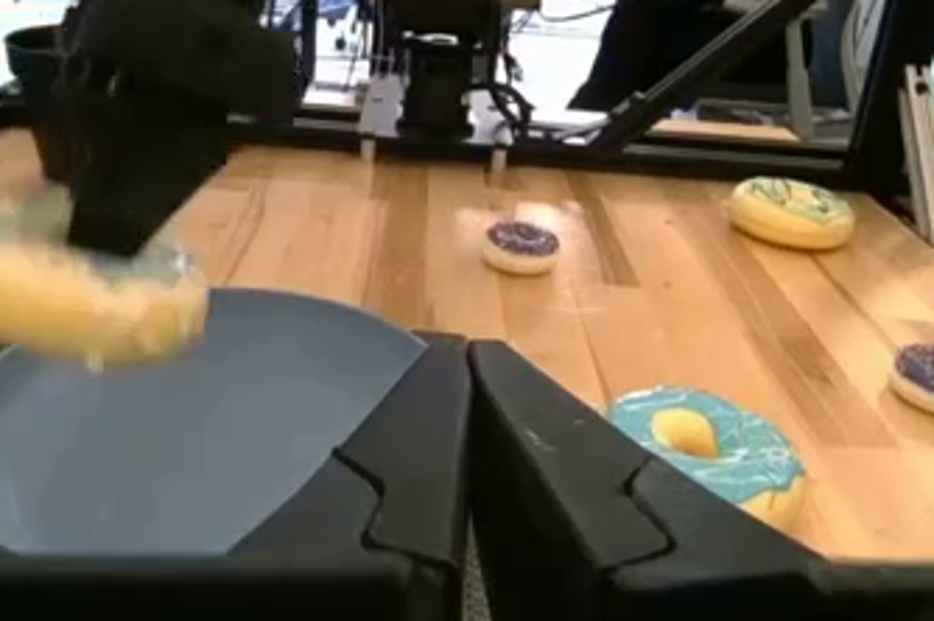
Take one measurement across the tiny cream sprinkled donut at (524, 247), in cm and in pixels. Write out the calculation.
Real size: about 4.6 cm
Edges: (485, 248), (557, 248)
Size in pixels = 557 - 485 = 72 px
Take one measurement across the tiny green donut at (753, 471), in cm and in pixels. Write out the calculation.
Real size: about 7.5 cm
Edges: (628, 394), (802, 491)
Size in pixels = sqrt((802 - 628)^2 + (491 - 394)^2) = 199 px
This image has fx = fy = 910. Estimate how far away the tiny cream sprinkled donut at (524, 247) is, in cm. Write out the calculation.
Depth = focal length * real size / size in pixels = 910 * 4.6 / 72 = 58.1 cm
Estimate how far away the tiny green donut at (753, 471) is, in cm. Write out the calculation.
Depth = focal length * real size / size in pixels = 910 * 7.5 / 199 = 34.3 cm
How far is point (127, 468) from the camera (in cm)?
35.1
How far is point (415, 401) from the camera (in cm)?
8.7
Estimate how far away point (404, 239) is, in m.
0.596
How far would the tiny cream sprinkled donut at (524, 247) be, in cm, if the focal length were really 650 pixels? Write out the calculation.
Depth = focal length * real size / size in pixels = 650 * 4.6 / 72 = 41.5 cm
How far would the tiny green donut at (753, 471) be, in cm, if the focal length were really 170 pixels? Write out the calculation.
Depth = focal length * real size / size in pixels = 170 * 7.5 / 199 = 6.4 cm
